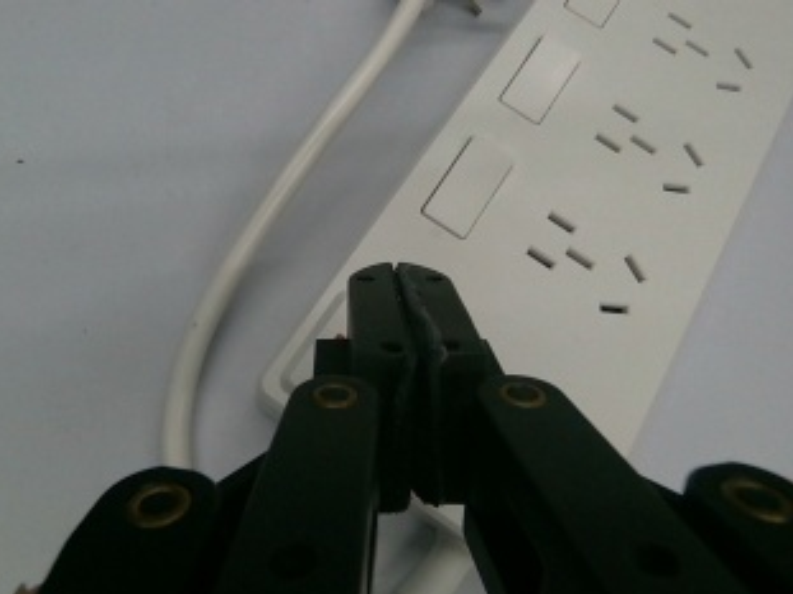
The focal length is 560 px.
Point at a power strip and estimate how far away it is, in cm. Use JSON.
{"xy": [572, 195], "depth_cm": 15.4}
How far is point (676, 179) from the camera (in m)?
0.160
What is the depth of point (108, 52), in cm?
17.6
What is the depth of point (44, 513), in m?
0.139
